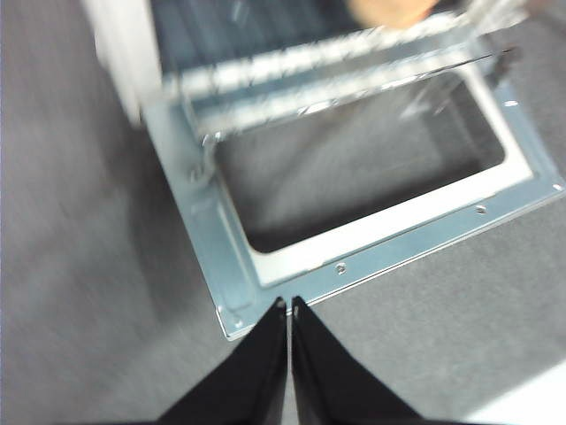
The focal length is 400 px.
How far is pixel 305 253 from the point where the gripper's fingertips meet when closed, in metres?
0.148

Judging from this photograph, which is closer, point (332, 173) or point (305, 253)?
point (305, 253)

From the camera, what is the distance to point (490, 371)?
319 mm

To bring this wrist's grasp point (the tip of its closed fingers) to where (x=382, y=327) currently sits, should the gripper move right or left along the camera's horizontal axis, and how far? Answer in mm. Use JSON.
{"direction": "right", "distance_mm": 70}

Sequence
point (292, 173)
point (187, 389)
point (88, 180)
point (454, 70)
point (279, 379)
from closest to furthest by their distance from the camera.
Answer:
1. point (279, 379)
2. point (187, 389)
3. point (88, 180)
4. point (292, 173)
5. point (454, 70)

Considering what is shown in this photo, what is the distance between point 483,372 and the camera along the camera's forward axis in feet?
1.043

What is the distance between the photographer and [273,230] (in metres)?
0.310

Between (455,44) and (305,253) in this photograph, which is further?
(455,44)

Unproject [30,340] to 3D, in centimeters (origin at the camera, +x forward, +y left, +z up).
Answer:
(25.8, 16.6, -8.2)

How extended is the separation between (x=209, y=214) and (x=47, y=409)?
0.513ft

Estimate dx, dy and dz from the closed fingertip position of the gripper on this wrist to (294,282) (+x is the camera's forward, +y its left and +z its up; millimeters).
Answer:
(138, -2, -16)

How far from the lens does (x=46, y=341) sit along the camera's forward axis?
26.0 cm

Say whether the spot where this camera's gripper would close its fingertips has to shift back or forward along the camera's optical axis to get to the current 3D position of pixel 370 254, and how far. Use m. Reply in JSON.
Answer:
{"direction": "forward", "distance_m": 0.154}

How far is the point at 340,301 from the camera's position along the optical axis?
308 mm

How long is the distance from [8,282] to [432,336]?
0.305 m

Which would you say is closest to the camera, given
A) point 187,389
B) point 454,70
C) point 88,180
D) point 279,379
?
point 279,379

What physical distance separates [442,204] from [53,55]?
321mm

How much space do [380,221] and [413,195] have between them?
7.1 centimetres

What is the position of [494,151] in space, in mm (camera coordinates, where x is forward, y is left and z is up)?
(372, -189, 56)

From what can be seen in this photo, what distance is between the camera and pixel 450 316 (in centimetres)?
32.4

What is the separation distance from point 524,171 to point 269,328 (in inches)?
12.13

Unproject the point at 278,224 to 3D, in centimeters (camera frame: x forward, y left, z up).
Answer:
(31.2, 0.9, -0.9)

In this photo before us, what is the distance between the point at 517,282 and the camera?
343 mm

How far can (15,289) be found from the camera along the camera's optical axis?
0.264 metres

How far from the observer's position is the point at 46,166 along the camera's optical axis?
0.289 metres

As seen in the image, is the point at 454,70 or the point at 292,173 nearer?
the point at 292,173

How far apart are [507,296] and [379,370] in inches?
5.09
